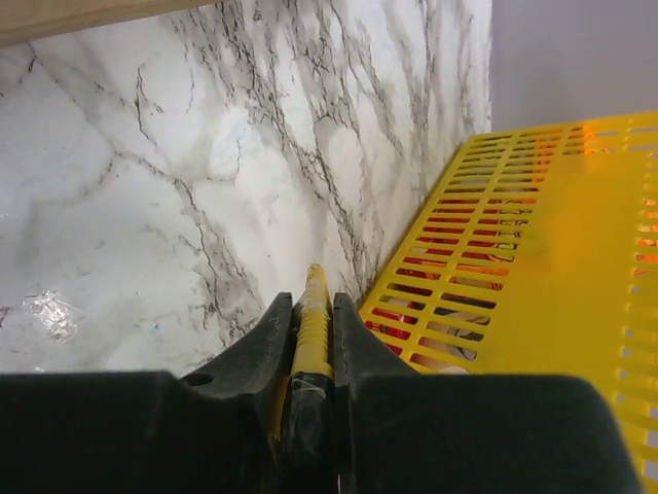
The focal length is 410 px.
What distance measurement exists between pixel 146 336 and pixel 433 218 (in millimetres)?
286

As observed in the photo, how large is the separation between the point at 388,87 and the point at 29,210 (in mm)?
275

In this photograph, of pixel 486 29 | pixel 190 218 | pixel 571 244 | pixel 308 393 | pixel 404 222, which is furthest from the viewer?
pixel 486 29

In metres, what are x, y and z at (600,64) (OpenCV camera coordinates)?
(0.328, -0.225, 0.487)

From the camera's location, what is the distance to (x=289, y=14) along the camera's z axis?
23.3 centimetres

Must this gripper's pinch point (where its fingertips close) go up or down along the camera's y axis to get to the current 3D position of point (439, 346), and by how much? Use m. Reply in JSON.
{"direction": "down", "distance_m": 0.048}

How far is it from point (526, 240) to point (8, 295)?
32.7cm

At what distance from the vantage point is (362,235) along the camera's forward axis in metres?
0.339

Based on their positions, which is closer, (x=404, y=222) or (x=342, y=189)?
(x=342, y=189)

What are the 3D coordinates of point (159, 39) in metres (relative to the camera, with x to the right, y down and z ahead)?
(-0.075, -0.091, 0.174)

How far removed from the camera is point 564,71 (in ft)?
1.678

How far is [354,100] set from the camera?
29.8 centimetres

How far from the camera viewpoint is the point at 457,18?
1.407ft

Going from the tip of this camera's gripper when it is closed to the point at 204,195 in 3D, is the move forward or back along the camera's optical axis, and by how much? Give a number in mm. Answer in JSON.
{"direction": "forward", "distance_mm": 56}

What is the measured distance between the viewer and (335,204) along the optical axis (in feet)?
0.987

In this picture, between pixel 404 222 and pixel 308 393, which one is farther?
pixel 404 222

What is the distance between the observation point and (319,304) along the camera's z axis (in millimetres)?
129

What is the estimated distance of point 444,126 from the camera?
1.464 feet

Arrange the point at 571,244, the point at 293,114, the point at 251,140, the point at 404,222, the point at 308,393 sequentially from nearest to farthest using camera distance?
the point at 308,393
the point at 251,140
the point at 293,114
the point at 571,244
the point at 404,222

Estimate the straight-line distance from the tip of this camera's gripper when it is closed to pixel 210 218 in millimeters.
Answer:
92

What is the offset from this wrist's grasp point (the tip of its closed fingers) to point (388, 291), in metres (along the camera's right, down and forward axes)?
(0.053, 0.016, 0.190)

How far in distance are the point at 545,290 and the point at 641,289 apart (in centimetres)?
5.4

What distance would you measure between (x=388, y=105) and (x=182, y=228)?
0.713ft

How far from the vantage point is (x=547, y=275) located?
0.288 meters

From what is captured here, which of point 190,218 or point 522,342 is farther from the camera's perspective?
point 522,342

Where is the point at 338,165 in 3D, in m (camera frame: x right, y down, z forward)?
(0.005, -0.061, 0.296)

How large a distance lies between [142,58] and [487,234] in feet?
0.946
